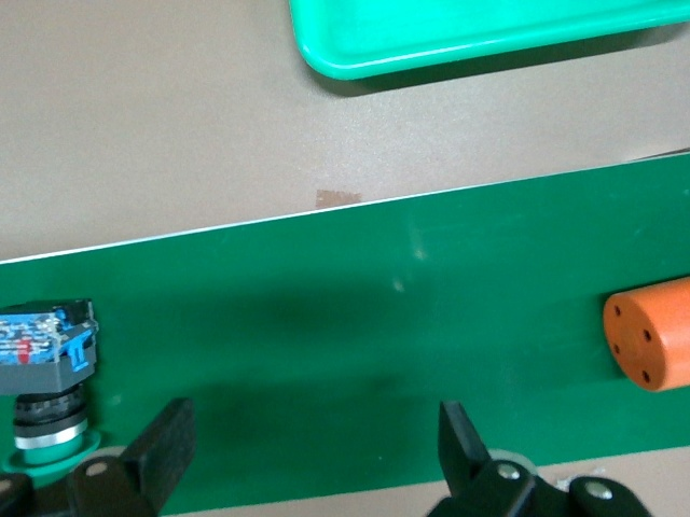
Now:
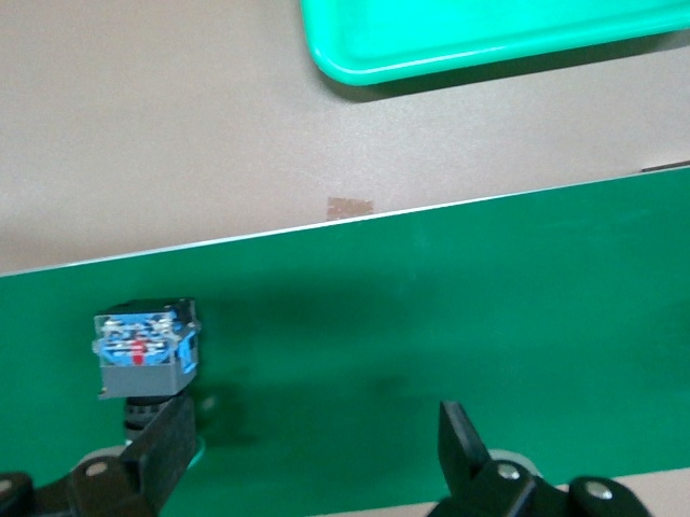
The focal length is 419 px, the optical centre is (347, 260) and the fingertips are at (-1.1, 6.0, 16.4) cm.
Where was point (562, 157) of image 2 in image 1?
[545, 150]
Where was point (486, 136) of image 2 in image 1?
[471, 129]
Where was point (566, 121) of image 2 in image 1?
[549, 114]
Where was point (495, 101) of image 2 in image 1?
[479, 96]
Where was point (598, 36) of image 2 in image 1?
[577, 32]
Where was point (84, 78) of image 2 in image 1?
[78, 72]
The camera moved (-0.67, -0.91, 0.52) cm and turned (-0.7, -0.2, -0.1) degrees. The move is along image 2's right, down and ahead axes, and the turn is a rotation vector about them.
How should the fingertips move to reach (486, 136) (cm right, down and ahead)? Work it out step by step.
In image 1: (471, 129)
Lens distortion: small
With the camera's turn undone = (471, 129) rotated by (0.7, 0.2, 0.1) degrees = (473, 123)
Parallax in x = 473 - 486 = -13 px
Pixels from centre = 473 - 347 = 126 px
Depth = (focal length * move right - pixels from centre * move ahead) / parallax = (419 * (-0.67) - 126 * 0.52) / (-13) = (-280.73 - 65.52) / (-13) = -346.25 / (-13) = 26.6 cm
Right of the camera = (x - centre x) * depth / focal length = (486 - 347) * 26.6 / 419 = 8.8 cm
Down from the camera = (y - centre y) * depth / focal length = (136 - 260) * 26.6 / 419 = -7.9 cm
Offset = (right, down, depth) - fingertips = (8.8, -7.9, 26.6) - (-1.1, 6.0, 16.4) = (9.9, -13.9, 10.2) cm
Between the fingers? no
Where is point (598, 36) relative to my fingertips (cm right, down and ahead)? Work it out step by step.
In image 1: (577, 32)
Lens distortion: small, but the point shifts too little to triangulate reliably
Depth ≈ 22.9 cm
Right of the camera ≈ 13.9 cm
Down from the camera ≈ -12.5 cm
Offset = (right, down, depth) - fingertips = (13.9, -12.5, 22.9) - (-1.1, 6.0, 16.4) = (15.0, -18.5, 6.5) cm
Between the fingers? no
